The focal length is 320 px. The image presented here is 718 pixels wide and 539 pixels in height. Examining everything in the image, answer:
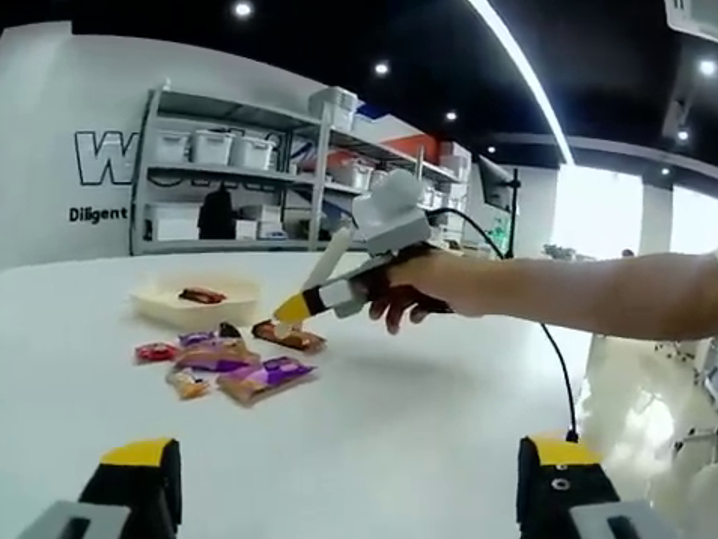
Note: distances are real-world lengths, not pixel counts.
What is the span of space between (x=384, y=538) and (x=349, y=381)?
17.7cm

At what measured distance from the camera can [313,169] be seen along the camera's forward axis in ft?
10.144

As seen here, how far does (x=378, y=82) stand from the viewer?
3576 mm

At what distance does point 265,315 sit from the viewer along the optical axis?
464 mm

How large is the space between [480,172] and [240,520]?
223.9 centimetres

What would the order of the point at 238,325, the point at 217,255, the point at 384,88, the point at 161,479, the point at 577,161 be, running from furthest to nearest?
the point at 577,161
the point at 384,88
the point at 217,255
the point at 238,325
the point at 161,479

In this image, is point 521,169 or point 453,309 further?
point 521,169

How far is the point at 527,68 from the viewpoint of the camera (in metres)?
2.251

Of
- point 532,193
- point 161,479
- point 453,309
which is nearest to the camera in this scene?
point 161,479

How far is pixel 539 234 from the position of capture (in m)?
4.730

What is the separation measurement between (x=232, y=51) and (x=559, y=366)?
137.05 inches

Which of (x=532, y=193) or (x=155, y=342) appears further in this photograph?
(x=532, y=193)

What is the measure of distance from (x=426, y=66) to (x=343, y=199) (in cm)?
194.1

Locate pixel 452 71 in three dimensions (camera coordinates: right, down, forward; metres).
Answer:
(1.124, -2.403, 3.165)

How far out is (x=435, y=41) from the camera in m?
2.580

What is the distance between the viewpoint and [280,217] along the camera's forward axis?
3034mm

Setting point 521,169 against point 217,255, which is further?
point 521,169

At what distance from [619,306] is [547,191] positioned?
5.554 meters

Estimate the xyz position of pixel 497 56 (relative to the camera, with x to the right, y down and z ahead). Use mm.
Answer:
(1476, -2314, 2592)

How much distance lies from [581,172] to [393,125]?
3257mm

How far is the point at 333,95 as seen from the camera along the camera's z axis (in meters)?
2.745

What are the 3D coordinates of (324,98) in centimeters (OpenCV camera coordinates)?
(-32.1, -169.7, 280.3)

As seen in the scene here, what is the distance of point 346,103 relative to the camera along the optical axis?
284.8cm
